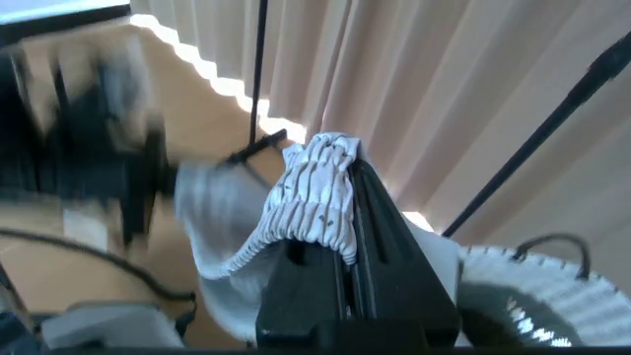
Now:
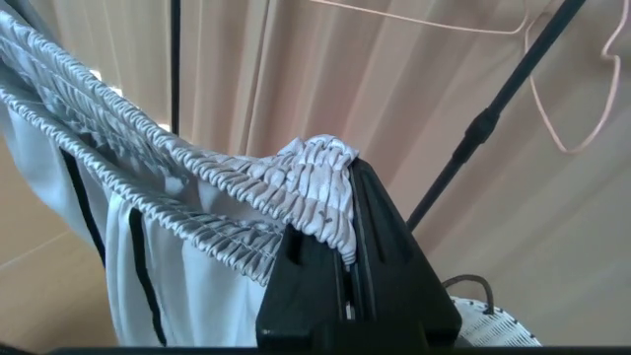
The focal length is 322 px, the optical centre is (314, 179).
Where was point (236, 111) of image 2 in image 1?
[321, 66]
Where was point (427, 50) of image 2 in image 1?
out of view
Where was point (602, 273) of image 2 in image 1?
out of view
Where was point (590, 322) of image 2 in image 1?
out of view
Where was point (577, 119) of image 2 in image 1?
out of view
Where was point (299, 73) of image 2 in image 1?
[392, 23]
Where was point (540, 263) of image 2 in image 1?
out of view
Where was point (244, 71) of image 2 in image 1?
[334, 22]
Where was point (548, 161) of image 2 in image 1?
out of view
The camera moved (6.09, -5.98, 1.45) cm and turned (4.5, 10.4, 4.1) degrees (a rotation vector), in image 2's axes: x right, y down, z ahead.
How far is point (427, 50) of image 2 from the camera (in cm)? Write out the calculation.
Same point in image 1: out of view, so can't triangulate
Estimated depth ≈ 66.3 cm
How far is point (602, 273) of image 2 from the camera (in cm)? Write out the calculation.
Same point in image 1: out of view, so can't triangulate
Estimated depth ≈ 70.4 cm
